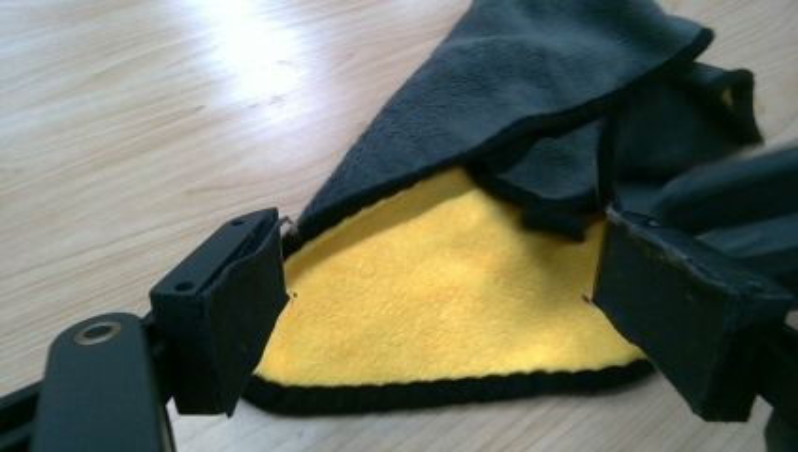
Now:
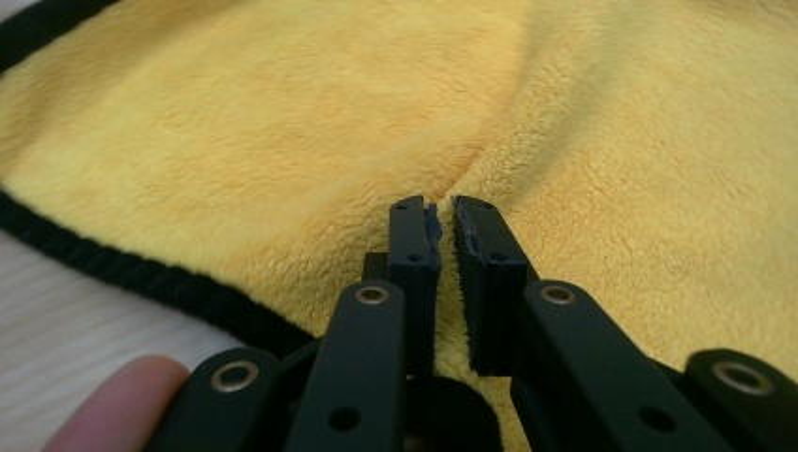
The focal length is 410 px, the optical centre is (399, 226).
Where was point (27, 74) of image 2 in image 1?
out of view
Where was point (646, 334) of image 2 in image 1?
out of view
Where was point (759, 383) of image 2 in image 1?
on the gripper
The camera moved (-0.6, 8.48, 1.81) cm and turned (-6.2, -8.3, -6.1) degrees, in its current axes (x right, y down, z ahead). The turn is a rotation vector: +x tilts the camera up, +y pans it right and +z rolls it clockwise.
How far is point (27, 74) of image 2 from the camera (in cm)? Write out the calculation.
Match in image 1: out of view, so can't triangulate
Depth ≈ 15.1 cm
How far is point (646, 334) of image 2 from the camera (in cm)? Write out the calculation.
Match in image 1: out of view, so can't triangulate
Depth ≈ 9.6 cm
